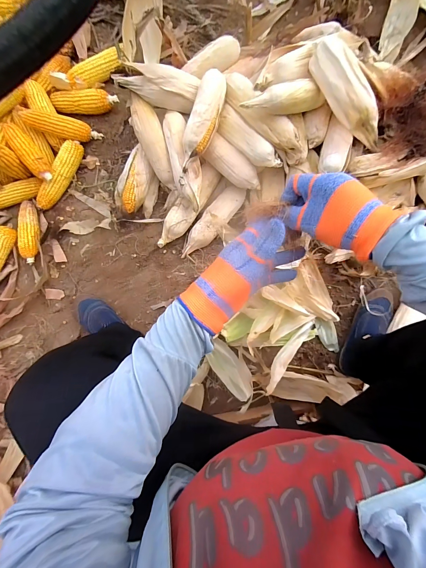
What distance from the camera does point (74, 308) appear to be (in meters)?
0.757

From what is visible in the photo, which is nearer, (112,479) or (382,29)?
(112,479)

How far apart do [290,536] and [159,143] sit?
0.724 meters

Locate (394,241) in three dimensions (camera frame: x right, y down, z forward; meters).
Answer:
(0.164, -0.038, 0.242)

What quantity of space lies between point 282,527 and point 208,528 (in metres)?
0.055

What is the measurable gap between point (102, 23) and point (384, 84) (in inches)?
29.97

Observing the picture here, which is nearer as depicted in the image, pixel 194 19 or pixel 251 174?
pixel 251 174

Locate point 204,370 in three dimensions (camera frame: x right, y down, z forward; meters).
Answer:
(-0.022, 0.217, 0.679)

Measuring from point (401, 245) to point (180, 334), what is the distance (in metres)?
0.224

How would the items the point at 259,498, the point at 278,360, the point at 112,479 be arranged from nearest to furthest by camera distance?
the point at 259,498 < the point at 112,479 < the point at 278,360

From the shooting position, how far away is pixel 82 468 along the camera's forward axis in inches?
9.18

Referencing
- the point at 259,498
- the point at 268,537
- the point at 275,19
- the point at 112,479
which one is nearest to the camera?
the point at 268,537

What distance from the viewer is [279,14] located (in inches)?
27.56

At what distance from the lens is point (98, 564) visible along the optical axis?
0.199 m

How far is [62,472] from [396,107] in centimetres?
80.5

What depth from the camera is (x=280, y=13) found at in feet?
2.294

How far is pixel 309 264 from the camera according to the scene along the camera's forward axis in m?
0.619

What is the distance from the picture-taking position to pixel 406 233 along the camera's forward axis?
0.238 meters

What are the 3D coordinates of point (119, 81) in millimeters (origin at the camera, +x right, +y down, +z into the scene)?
(-204, -442, 588)

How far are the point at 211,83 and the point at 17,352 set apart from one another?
34.01 inches

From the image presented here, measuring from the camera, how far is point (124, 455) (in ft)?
0.823

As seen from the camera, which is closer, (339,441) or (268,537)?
(268,537)

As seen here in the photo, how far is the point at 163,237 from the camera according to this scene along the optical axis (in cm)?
72.8
